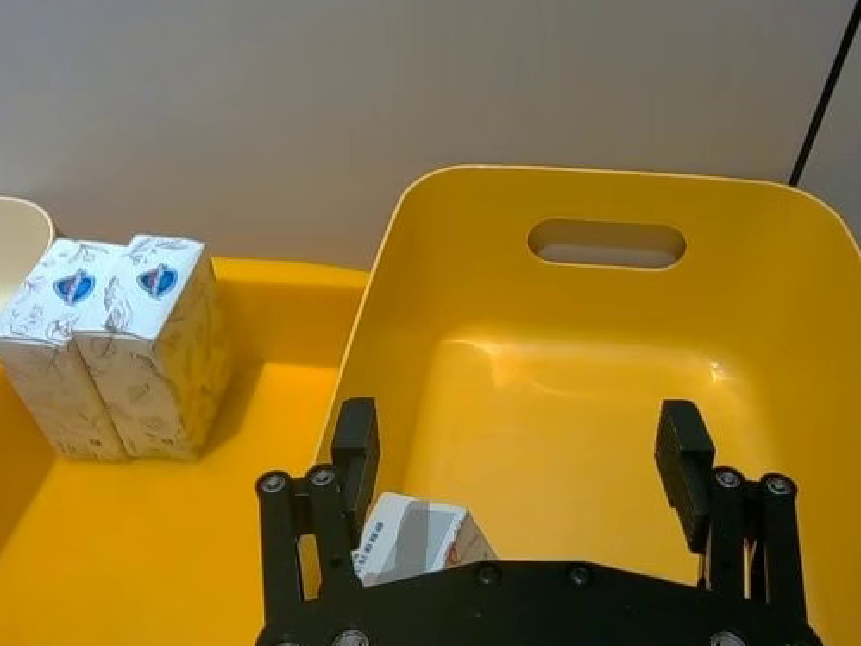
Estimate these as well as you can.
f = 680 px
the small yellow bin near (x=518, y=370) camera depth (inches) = 15.3
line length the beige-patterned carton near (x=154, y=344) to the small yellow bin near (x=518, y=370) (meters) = 0.193
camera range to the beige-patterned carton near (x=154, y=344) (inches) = 10.9
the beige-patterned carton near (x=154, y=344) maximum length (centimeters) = 10.7
